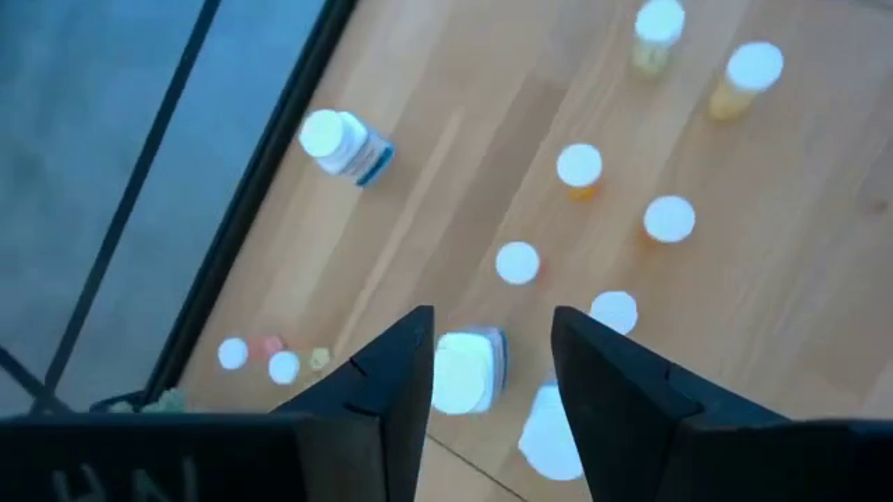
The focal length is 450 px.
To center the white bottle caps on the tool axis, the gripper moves 2.7 in to the right and 0.5 in up.
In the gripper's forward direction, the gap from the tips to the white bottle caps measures 7.1 in.
